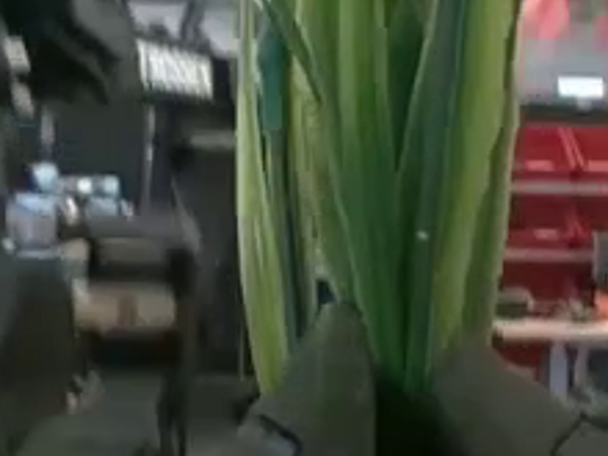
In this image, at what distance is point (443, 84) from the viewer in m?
0.099

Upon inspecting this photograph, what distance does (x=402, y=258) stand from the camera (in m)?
0.102

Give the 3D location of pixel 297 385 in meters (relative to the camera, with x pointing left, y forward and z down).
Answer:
(0.001, 0.082, 0.014)

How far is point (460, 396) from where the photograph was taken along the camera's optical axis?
8.1 cm

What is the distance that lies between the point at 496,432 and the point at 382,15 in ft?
0.164

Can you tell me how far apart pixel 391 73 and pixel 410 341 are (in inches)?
1.22

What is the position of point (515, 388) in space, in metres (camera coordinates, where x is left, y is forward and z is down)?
(-0.019, 0.082, 0.015)

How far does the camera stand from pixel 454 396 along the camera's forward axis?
0.081 metres

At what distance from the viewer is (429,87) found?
0.329 ft

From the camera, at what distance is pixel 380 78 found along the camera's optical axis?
4.01 inches

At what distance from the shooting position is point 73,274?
26.5 cm

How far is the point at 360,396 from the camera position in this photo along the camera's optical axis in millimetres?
80

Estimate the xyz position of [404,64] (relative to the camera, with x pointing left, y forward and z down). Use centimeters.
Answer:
(-1.2, 10.2, -1.9)

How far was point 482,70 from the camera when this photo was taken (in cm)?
9.9
